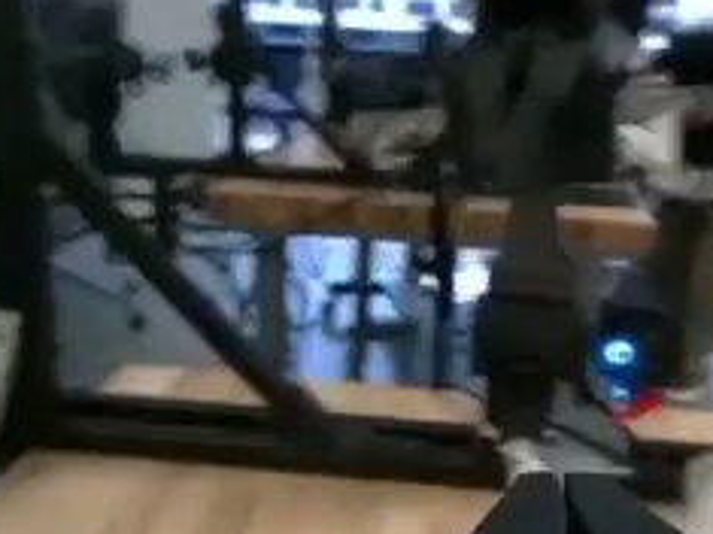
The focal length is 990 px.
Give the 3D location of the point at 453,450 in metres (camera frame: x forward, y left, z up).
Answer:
(0.720, -0.072, -0.135)

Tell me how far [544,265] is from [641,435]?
19.4 cm

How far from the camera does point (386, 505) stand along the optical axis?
673 mm

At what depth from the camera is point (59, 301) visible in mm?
743

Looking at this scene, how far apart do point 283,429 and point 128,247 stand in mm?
173

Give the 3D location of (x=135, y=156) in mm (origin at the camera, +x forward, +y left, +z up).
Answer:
(1877, 391, 195)

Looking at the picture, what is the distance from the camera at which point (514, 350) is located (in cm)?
67.4

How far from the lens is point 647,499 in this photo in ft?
2.233

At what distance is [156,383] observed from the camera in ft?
2.768

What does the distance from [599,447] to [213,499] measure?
0.890 feet

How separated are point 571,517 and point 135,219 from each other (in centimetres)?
64.4

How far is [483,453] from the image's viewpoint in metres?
0.708

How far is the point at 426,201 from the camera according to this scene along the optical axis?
5.472ft

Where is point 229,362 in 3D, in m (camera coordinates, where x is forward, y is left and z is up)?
(0.708, 0.087, -0.068)

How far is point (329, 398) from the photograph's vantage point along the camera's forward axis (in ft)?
2.696

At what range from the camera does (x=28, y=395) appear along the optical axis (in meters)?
0.740

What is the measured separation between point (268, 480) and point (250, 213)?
3.557 feet
